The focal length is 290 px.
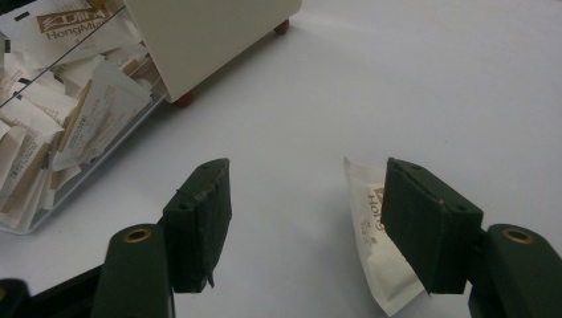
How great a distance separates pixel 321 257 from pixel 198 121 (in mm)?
131

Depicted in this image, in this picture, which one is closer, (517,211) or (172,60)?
(517,211)

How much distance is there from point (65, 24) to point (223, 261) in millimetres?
187

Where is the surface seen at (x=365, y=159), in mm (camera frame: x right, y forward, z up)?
(52, 176, 0)

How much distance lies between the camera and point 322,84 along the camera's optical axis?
22.3 cm

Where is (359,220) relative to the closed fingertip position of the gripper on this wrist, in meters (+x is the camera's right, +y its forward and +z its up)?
(0.030, 0.027, -0.021)

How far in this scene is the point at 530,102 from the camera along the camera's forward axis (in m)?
0.192

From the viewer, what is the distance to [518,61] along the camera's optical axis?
0.219m

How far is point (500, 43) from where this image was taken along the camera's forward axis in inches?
9.28

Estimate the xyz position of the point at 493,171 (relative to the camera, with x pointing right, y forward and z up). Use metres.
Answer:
(0.122, 0.162, -0.007)

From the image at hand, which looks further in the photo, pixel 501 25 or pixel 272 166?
pixel 501 25

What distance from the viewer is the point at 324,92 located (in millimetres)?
218

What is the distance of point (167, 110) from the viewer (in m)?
0.222

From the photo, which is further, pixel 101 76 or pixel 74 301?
pixel 101 76

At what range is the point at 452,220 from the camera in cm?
6.8

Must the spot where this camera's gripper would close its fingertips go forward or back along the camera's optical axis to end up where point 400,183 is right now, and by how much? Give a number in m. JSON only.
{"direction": "back", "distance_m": 0.024}

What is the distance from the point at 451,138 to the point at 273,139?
11.3 centimetres

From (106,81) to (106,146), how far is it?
4.2 cm

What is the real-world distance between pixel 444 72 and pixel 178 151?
20.6 centimetres

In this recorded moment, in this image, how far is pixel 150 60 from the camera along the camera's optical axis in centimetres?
17.8

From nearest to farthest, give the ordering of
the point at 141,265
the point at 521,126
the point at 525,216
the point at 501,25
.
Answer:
1. the point at 141,265
2. the point at 525,216
3. the point at 521,126
4. the point at 501,25

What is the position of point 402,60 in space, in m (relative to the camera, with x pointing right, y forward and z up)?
(0.100, 0.234, 0.081)

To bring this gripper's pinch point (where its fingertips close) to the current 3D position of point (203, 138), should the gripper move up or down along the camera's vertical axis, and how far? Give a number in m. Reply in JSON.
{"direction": "up", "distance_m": 0.023}

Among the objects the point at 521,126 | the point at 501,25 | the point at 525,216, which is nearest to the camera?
the point at 525,216

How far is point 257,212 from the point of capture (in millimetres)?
160

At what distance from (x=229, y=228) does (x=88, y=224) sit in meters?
0.085

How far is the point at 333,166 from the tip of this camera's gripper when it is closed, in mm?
67
